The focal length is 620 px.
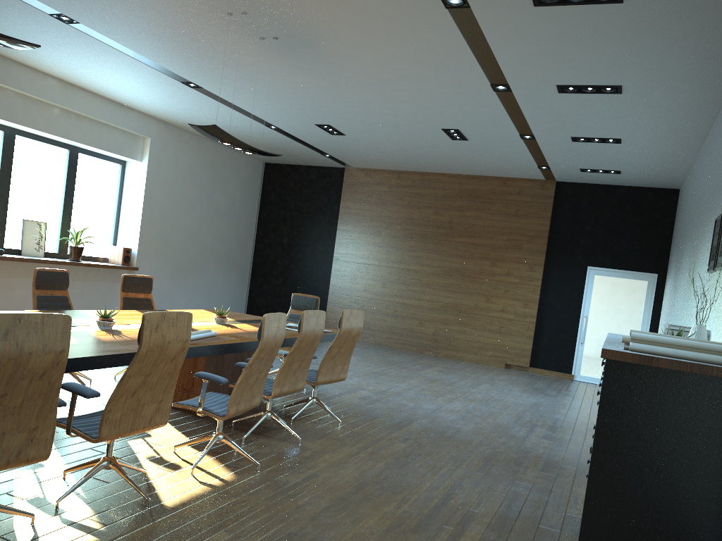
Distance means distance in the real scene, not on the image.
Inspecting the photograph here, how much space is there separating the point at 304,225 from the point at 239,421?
9.05m

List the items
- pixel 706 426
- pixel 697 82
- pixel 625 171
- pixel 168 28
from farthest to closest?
pixel 625 171, pixel 168 28, pixel 697 82, pixel 706 426

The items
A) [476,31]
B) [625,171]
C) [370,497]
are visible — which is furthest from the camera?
[625,171]

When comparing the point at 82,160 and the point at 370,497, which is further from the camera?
the point at 82,160

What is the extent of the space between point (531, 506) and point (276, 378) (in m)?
2.13

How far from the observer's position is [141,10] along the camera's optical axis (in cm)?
605

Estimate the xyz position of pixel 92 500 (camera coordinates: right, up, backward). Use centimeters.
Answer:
(-152, -114, -354)

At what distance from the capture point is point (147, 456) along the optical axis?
4400mm

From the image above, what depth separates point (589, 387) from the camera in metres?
11.0

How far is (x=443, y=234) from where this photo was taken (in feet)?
41.7

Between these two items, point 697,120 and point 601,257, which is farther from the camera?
point 601,257

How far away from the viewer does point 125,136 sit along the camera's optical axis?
1066cm

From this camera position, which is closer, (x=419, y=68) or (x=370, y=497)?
(x=370, y=497)

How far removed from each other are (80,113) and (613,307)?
31.8 feet

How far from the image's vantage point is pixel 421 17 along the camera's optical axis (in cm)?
536

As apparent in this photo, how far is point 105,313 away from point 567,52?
4605mm

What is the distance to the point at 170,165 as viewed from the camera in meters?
11.6

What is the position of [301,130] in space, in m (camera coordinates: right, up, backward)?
(-1.00, 2.83, -10.48)

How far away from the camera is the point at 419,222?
508 inches

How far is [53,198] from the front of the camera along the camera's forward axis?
998cm

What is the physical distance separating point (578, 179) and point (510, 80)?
5493 millimetres

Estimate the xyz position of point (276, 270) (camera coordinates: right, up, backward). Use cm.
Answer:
(-194, 67, -1429)

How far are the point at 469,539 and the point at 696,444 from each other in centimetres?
137
